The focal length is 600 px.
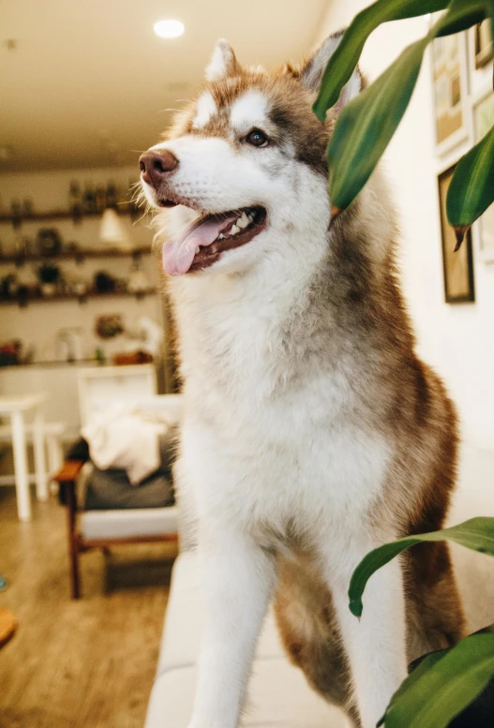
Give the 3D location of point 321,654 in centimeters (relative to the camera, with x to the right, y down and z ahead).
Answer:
(14, 55, 115)

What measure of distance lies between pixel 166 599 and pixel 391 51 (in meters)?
2.72

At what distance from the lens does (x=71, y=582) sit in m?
3.08

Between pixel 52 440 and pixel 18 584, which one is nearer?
pixel 18 584

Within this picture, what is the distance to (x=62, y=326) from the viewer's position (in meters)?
7.68

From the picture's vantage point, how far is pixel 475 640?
0.50 m

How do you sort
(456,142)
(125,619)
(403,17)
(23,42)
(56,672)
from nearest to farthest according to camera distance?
(403,17) → (456,142) → (56,672) → (125,619) → (23,42)

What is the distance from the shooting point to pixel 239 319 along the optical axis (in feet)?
3.30

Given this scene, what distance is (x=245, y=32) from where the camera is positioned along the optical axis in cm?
393

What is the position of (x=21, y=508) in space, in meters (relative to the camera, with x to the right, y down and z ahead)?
(-1.64, 1.05, 4.39)

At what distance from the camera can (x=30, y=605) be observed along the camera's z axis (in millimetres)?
3002

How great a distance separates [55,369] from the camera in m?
7.23

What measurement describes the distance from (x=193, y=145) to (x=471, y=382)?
1.31m

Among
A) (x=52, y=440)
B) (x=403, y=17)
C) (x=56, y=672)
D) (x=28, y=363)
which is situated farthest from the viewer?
(x=28, y=363)

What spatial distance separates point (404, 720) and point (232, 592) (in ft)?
1.98

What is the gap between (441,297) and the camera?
2199mm

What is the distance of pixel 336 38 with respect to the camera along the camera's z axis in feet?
3.17

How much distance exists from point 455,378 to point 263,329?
4.15ft

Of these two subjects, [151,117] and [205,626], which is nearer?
[205,626]

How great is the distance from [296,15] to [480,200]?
3.81 m

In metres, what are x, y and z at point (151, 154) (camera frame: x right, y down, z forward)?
(-0.14, -0.31, 0.90)

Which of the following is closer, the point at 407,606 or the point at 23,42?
the point at 407,606

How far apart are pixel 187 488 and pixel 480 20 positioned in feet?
2.93
